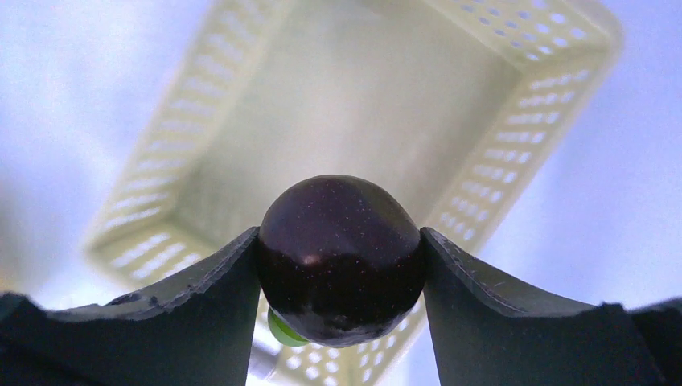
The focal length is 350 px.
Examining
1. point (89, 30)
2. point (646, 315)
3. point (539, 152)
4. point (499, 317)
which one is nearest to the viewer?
point (646, 315)

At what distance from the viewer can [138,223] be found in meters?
0.25

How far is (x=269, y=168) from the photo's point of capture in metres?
0.28

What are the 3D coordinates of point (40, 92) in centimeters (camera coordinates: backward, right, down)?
(-27.6, -24.4, -8.2)

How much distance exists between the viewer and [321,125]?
280mm

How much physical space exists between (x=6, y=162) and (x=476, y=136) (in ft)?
1.27

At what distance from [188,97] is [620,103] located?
0.33m

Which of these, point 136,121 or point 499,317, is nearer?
point 499,317

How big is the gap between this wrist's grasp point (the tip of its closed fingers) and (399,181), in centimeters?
14.7

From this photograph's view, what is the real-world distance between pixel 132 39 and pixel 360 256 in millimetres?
276

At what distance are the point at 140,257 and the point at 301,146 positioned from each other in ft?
0.46

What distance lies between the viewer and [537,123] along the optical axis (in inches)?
8.77

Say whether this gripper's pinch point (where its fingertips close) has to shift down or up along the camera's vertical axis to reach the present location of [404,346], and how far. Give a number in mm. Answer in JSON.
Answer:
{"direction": "down", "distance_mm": 80}

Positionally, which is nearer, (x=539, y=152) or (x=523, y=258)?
(x=539, y=152)

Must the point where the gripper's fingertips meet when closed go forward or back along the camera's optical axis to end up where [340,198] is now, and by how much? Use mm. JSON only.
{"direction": "back", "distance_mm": 28}

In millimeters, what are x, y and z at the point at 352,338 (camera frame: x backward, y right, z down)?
(-117, 3, 49)

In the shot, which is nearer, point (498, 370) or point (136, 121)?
point (498, 370)

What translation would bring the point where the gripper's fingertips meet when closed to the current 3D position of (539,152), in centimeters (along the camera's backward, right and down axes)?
(-5.5, 11.7, -4.2)

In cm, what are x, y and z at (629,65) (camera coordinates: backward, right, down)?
(-27.8, 23.2, -10.5)

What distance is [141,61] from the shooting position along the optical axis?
0.898ft

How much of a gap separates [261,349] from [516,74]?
281 millimetres

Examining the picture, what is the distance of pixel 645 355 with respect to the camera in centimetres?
3.9

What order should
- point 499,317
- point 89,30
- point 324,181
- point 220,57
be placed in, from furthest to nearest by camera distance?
point 89,30 > point 220,57 > point 324,181 > point 499,317

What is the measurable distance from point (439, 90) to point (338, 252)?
210 mm

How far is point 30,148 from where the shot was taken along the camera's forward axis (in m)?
0.28

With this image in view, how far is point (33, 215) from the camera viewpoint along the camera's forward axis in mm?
289

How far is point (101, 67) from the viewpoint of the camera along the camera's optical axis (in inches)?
10.78
